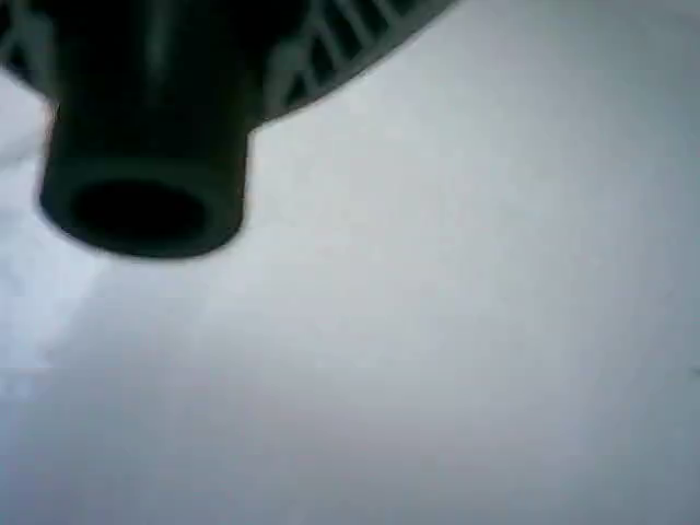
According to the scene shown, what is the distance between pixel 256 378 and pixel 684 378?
17.3 cm

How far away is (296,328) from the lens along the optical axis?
19.6 centimetres

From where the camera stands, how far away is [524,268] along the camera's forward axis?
18.2cm

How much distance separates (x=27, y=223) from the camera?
7.12 inches

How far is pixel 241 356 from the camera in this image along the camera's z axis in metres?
0.20

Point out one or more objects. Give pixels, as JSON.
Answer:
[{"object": "black sleeve", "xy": [148, 163]}]

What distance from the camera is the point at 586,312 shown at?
0.19 m

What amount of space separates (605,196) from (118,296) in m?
0.18

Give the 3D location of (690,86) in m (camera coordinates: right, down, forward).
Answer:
(0.108, -0.052, 0.154)

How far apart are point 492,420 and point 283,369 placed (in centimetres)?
9.2

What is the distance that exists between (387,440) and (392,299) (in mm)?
71

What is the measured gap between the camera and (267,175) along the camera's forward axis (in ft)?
0.56

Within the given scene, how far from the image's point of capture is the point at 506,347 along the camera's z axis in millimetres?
197

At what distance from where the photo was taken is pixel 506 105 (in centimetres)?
15.8

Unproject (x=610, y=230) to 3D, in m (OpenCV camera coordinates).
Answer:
(0.093, -0.009, 0.175)
